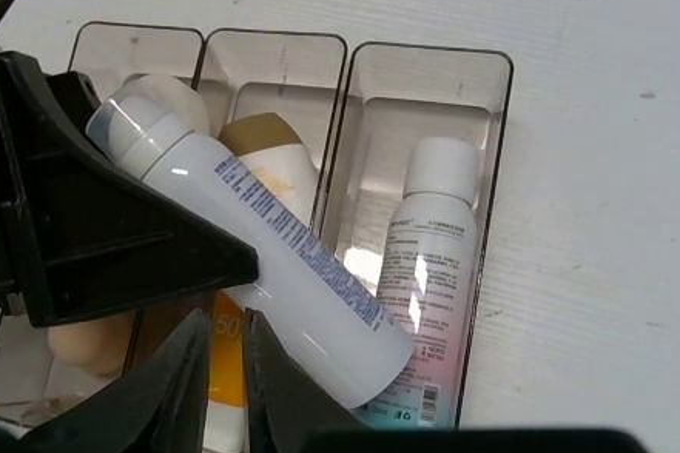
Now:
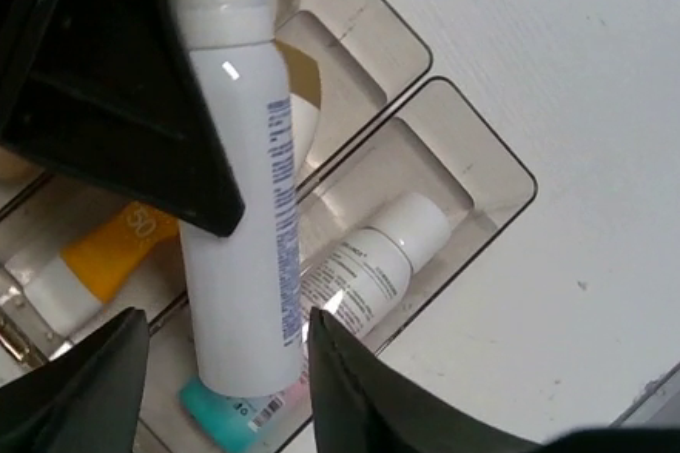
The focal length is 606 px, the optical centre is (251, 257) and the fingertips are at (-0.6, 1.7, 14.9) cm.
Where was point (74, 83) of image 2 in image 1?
[76, 252]
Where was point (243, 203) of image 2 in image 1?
[250, 247]
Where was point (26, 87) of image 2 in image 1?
[48, 274]
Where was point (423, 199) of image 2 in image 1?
[430, 142]
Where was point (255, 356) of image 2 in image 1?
[355, 354]
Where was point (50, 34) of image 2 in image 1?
[40, 232]
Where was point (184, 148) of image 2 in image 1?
[178, 240]
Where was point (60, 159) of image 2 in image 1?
[104, 306]
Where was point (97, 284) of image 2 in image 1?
[231, 395]
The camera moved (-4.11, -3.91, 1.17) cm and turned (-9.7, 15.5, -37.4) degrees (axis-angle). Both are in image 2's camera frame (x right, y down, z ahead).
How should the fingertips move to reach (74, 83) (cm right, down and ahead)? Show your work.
In image 1: (76, 252)
Lens distortion: small
Corrected for the turn = (76, 252) rotated by (9.7, -15.5, 37.4) degrees = (-36, -32)
Parallax in y = -32 - 83 = -115 px
Pixels from centre = -32 - 257 = -289 px
Depth = (focal length * move down - pixels from centre * move ahead) / parallax = (606 * (-3.91) - (-289) * 1.17) / (-115) = (-2369.46 - (-338.13)) / (-115) = -2031.33 / (-115) = 17.7 cm
Right of the camera = (x - centre x) * depth / focal length = (74 - 251) * 17.7 / 606 = -5.2 cm
Down from the camera = (y - centre y) * depth / focal length = (83 - 257) * 17.7 / 606 = -5.1 cm
Offset = (right, down, depth) - fingertips = (-5.2, -5.1, 17.7) - (-0.6, 1.7, 14.9) = (-4.6, -6.8, 2.8) cm
If I closed now, would that point be between the fingertips? no
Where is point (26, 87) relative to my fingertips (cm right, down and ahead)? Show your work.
In image 1: (48, 274)
Lens distortion: small
Corrected for the turn = (48, 274) rotated by (9.7, -15.5, 37.4) degrees = (-81, -34)
Parallax in y = -34 - 87 = -121 px
Pixels from centre = -34 - 257 = -291 px
Depth = (focal length * move down - pixels from centre * move ahead) / parallax = (606 * (-3.91) - (-291) * 1.17) / (-121) = (-2369.46 - (-340.47)) / (-121) = -2028.99 / (-121) = 16.8 cm
Right of the camera = (x - centre x) * depth / focal length = (26 - 251) * 16.8 / 606 = -6.2 cm
Down from the camera = (y - centre y) * depth / focal length = (87 - 257) * 16.8 / 606 = -4.7 cm
Offset = (right, down, depth) - fingertips = (-6.2, -4.7, 16.8) - (-0.6, 1.7, 14.9) = (-5.6, -6.4, 1.9) cm
If I closed now, would that point be between the fingertips? no
